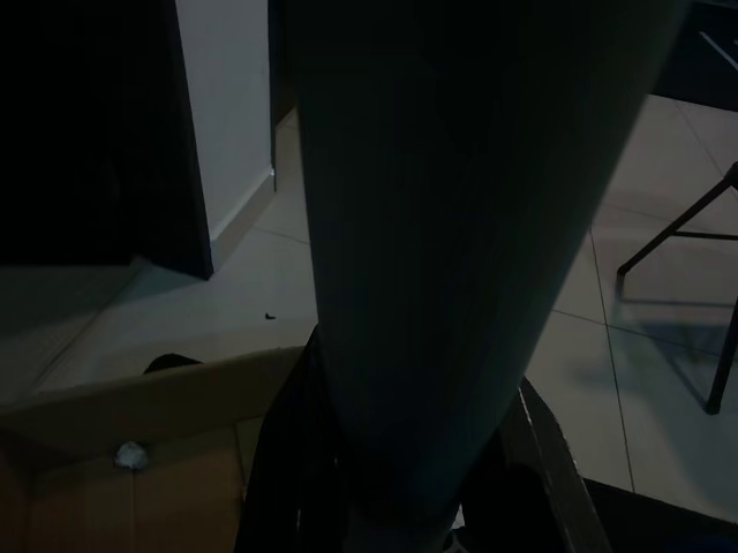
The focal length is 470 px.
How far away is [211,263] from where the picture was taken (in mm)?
1002

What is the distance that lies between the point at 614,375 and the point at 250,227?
892mm

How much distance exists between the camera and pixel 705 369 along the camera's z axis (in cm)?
102.9

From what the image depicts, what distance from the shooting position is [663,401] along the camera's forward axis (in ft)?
3.121

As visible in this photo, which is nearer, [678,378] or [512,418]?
[512,418]

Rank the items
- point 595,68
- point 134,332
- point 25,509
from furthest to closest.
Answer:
point 134,332 > point 25,509 > point 595,68

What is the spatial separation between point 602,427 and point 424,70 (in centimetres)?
100.8

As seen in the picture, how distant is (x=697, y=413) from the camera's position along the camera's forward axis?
0.943 m

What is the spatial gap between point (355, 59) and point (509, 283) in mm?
29

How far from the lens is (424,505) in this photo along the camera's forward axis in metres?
0.071

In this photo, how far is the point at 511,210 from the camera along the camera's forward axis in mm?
48

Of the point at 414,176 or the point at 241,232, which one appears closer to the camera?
the point at 414,176

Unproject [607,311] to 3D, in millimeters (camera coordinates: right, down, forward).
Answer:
(575, 83, 1126)

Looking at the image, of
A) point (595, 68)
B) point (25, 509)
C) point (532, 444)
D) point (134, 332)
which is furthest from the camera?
point (134, 332)

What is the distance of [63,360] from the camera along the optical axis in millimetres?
844

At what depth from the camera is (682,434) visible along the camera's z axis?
0.902m

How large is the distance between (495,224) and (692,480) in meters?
1.046

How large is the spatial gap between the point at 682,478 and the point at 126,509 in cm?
93.3

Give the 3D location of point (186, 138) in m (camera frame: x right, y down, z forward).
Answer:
(-0.310, -0.235, 0.793)

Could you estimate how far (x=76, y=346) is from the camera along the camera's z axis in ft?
2.837

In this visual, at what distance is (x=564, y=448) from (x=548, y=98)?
50mm

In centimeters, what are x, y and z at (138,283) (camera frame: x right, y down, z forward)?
(-48.1, 1.4, 98.0)

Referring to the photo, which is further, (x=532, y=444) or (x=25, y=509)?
(x=25, y=509)
